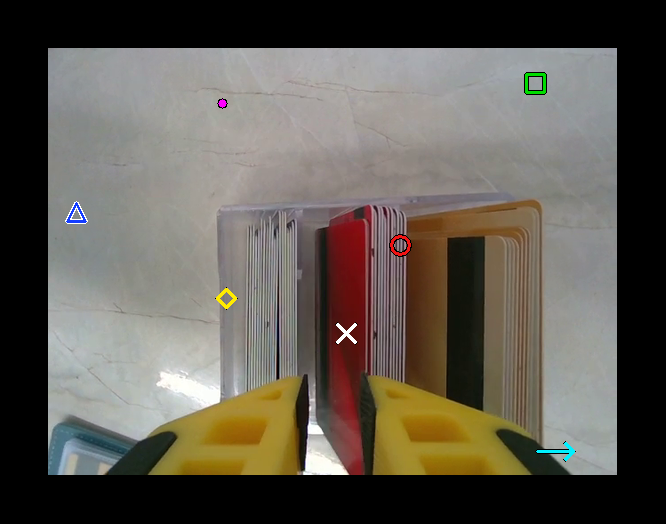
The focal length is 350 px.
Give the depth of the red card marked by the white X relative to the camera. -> The red card marked by the white X sits 11.5 cm from the camera.
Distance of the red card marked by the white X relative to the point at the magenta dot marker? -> A string stretched from the point at the magenta dot marker to the red card marked by the white X would measure 13.7 cm.
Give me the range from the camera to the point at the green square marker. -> The point at the green square marker is at a depth of 15.6 cm.
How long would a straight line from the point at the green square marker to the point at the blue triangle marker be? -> The point at the blue triangle marker lies at a distance from the point at the green square marker of about 24.3 cm.
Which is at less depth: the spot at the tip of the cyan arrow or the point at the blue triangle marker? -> In this photo, of the spot at the tip of the cyan arrow and the point at the blue triangle marker, the one closer to the camera is the spot at the tip of the cyan arrow.
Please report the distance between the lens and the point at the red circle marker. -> The depth of the point at the red circle marker is 10.0 cm.
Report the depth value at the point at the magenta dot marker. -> From the lens, the point at the magenta dot marker is about 17.9 cm away.
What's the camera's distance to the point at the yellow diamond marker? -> The distance between the lens and the point at the yellow diamond marker is 18.0 cm.
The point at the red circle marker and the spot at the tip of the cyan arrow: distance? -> The 3D distance between the point at the red circle marker and the spot at the tip of the cyan arrow comes to 14.1 cm.
